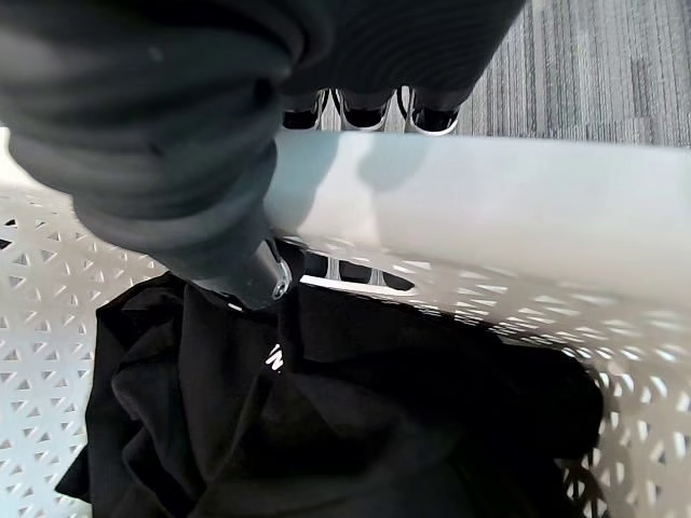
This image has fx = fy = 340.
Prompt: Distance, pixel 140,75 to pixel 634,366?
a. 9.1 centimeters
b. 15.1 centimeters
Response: b

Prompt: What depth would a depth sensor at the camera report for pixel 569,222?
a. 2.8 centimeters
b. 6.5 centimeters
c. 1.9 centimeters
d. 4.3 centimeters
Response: b

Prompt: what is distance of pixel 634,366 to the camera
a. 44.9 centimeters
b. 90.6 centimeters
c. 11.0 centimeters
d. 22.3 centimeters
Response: c

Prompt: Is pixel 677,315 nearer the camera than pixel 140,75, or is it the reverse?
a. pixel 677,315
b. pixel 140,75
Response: b

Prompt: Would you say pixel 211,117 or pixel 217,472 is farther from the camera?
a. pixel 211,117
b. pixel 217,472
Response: b

